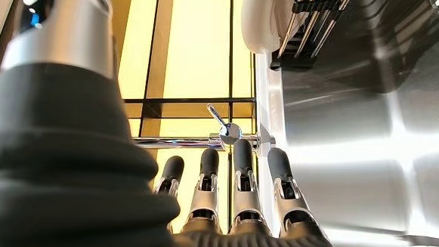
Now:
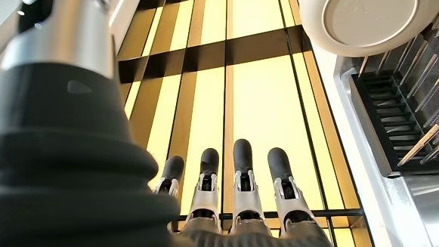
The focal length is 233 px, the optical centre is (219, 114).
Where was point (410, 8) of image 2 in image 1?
out of view
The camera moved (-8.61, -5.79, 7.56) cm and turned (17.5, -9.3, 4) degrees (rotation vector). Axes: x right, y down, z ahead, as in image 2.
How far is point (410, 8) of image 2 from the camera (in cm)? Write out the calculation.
Same point in image 1: out of view, so can't triangulate
Depth ≈ 31.3 cm
